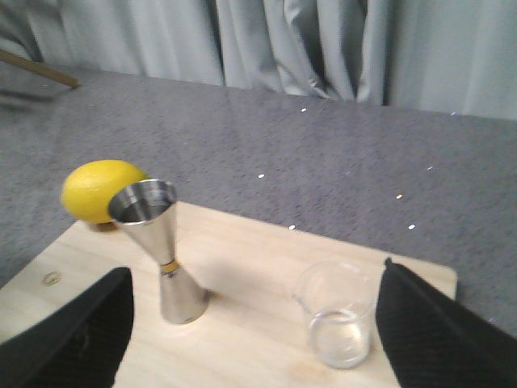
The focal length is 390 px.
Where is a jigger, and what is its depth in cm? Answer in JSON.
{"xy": [142, 208], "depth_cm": 28.4}
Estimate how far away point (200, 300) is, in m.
0.327
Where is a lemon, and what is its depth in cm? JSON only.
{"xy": [92, 183], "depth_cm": 39.2}
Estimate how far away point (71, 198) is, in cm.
39.7
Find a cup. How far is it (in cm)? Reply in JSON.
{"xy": [342, 323], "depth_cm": 26.3}
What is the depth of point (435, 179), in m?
0.462
